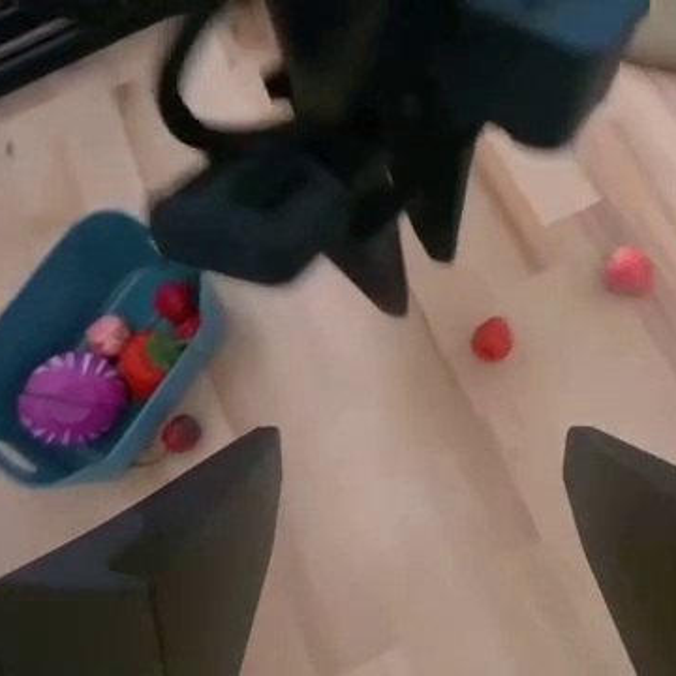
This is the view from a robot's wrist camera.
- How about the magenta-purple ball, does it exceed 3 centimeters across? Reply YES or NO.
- YES
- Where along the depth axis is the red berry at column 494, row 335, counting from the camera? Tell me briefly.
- Roughly 35.4 centimeters from the viewpoint.
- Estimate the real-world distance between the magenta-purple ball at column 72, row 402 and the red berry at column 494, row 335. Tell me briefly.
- It's about 24.6 centimeters.
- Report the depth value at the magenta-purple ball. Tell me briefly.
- 34.8 centimeters, roughly.
